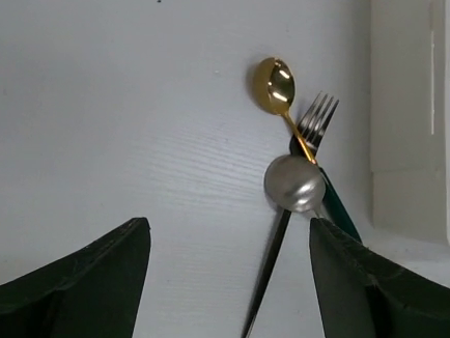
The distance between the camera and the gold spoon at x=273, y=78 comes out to 328 millimetres.
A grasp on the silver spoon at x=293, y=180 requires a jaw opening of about 51 millimetres.
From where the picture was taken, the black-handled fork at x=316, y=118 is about 359 millimetres away.
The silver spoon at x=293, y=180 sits 335 millimetres from the camera.
